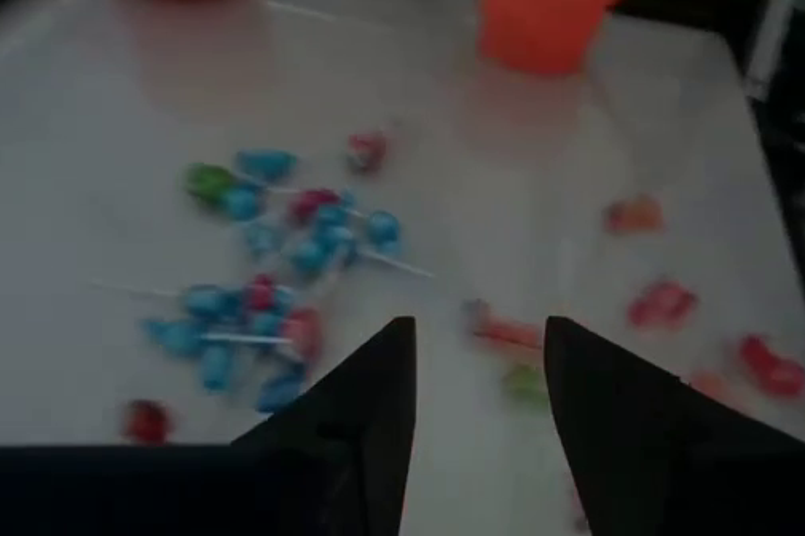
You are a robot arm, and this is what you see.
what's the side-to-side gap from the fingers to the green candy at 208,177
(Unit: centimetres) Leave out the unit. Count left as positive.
16.8
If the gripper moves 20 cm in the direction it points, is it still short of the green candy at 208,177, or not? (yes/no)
Yes.
